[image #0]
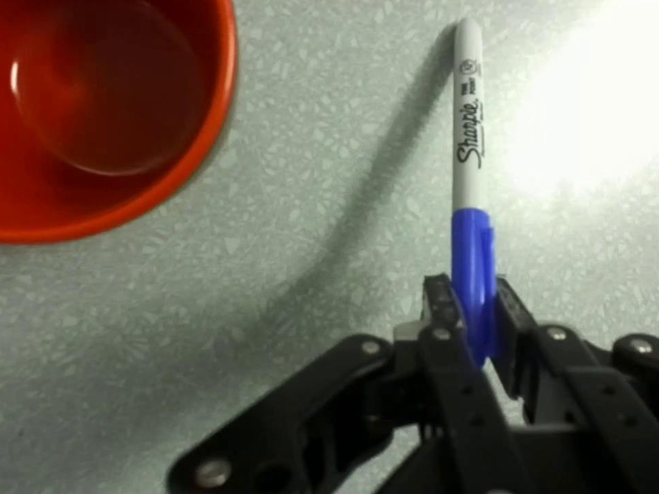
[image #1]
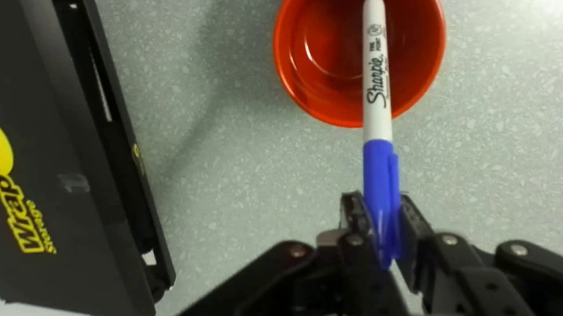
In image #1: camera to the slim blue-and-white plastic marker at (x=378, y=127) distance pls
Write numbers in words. seven inches
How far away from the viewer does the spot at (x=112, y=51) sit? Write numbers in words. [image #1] twelve inches
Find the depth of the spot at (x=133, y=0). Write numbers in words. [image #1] twelve inches
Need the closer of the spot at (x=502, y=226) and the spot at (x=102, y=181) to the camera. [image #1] the spot at (x=102, y=181)
